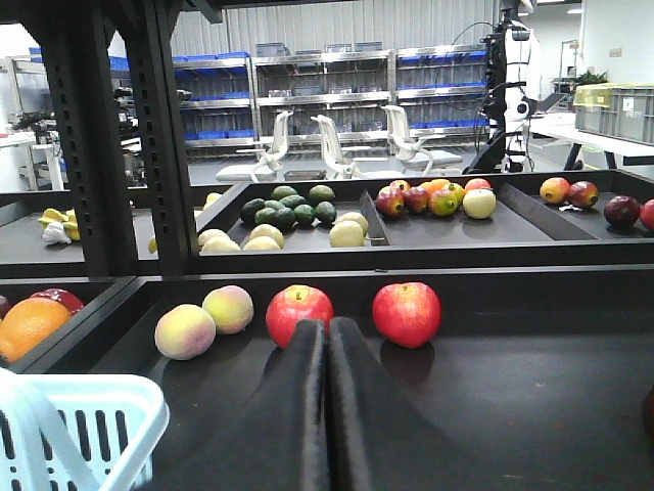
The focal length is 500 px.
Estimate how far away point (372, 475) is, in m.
0.061
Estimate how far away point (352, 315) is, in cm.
83.8
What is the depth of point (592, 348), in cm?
69.8
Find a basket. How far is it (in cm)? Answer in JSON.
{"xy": [100, 423], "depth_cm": 40.9}
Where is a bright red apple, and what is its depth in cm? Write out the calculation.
Position in the image: (416, 196)
Edge pixels: (416, 186), (416, 212)
Apparent span = 212 - 186 = 26 px
Real span ~ 7.4 cm
Depth = focal length * real span / apparent span = 500 * 7.4 / 26 = 142.3 cm
